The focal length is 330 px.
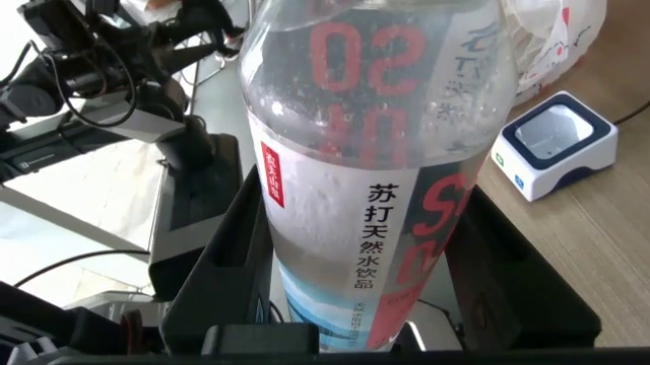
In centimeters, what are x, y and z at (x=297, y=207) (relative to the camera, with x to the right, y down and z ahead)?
(-0.6, 0.6, 7.6)

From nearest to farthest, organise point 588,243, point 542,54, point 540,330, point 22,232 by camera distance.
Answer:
point 540,330 → point 588,243 → point 542,54 → point 22,232

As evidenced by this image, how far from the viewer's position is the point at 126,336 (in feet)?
1.161

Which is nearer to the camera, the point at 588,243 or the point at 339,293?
the point at 339,293

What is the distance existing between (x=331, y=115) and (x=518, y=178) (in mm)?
450

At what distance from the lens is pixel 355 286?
9.2 cm

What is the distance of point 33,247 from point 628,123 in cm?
217.6

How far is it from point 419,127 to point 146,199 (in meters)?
3.110

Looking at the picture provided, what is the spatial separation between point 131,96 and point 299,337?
513 millimetres

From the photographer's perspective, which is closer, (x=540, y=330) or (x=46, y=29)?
(x=540, y=330)

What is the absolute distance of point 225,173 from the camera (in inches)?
22.14

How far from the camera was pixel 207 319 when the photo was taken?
2.65 inches

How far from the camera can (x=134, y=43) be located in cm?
43.6

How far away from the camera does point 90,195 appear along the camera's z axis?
117.63 inches

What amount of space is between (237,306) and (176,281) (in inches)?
18.24

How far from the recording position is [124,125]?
1.564 feet

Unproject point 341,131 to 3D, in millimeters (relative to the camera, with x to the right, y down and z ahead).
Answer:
(3, -9, 61)

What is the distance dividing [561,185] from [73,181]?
3823mm

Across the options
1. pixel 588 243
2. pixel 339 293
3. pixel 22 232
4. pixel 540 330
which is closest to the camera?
pixel 540 330

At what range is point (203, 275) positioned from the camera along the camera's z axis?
0.250 feet

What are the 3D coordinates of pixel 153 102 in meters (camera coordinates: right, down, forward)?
(-0.248, -0.113, 0.477)

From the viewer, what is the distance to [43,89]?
436mm

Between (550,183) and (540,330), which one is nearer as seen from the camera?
(540,330)
